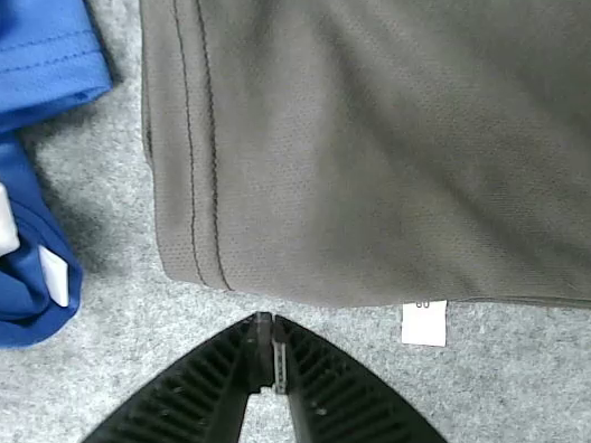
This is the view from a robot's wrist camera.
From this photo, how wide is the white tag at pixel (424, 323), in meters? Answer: 0.016 meters.
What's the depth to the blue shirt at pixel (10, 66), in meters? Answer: 0.145 meters.
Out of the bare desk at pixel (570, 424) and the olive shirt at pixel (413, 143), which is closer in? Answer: The olive shirt.
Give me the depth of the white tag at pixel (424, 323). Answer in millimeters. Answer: 183 millimeters.
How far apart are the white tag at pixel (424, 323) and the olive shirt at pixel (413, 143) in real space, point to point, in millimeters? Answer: 65 millimeters.
